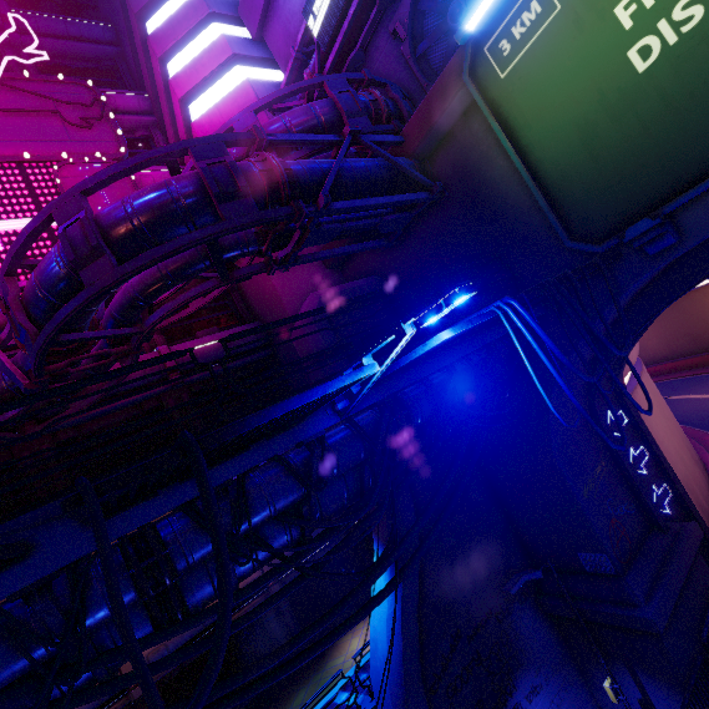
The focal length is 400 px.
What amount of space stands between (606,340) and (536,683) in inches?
457

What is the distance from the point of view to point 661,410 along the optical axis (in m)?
18.1

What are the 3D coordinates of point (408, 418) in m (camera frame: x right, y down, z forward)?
(1.13, 1.34, 8.31)

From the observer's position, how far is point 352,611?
17.5m

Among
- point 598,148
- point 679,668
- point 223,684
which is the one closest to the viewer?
point 223,684

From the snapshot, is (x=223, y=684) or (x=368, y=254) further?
(x=368, y=254)

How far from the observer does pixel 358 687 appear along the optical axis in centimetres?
1184

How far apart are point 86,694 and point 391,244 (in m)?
12.3

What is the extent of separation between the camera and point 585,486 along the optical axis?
11.7 m

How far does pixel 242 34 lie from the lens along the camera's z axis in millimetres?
19825

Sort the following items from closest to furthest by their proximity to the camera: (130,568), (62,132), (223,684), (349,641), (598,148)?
(130,568)
(223,684)
(598,148)
(349,641)
(62,132)

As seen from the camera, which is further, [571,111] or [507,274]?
[507,274]

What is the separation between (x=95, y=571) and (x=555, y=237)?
1092 cm

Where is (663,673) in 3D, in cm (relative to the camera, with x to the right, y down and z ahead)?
(841, 868, 1047)

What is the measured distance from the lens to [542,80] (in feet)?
27.1

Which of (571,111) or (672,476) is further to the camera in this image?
(672,476)

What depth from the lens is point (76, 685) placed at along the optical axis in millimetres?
5539

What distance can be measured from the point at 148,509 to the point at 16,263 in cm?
745

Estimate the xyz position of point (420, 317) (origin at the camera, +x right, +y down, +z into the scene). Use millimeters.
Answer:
(715, -395, 4273)

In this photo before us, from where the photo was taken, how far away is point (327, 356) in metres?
12.4

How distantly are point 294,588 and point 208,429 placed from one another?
3.61 metres

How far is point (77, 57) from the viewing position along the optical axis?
857 inches

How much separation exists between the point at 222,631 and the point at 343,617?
17.4 meters
